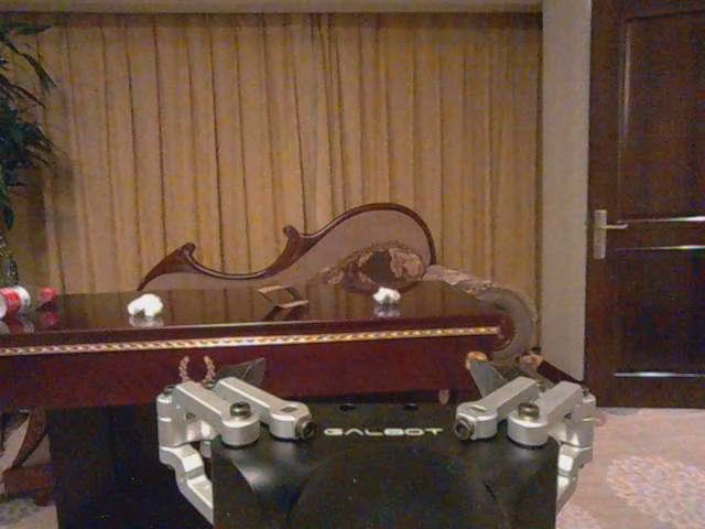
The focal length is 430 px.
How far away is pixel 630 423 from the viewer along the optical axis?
198.6 cm

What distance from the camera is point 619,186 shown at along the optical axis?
2048 millimetres

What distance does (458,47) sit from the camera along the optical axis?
9.439 feet

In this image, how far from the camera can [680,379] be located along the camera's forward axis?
2095 millimetres

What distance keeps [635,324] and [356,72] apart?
2204mm

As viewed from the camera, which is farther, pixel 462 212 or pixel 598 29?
pixel 462 212

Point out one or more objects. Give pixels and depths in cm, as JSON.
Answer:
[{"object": "wad", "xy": [145, 306], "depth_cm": 87.4}]

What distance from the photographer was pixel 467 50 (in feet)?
9.46

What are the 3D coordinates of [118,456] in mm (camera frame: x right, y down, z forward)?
(-686, 567, 1276)

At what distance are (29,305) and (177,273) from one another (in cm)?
139.8

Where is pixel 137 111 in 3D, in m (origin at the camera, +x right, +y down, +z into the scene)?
(-1.352, -1.000, 2.747)

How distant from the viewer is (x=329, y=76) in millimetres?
2823

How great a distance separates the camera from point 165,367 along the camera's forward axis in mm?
806

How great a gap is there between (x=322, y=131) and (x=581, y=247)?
1.71 metres

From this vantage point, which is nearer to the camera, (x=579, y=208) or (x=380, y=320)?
(x=380, y=320)

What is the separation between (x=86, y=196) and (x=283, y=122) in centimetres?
136.8

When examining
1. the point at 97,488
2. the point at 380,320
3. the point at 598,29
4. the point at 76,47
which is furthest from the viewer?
the point at 76,47

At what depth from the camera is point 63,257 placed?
9.192 feet
